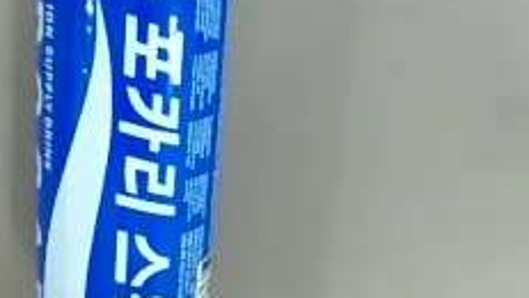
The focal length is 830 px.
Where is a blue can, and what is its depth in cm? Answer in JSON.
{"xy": [129, 17], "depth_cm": 19.9}
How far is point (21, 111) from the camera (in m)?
0.260
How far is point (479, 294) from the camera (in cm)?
27.6
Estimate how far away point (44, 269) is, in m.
0.228
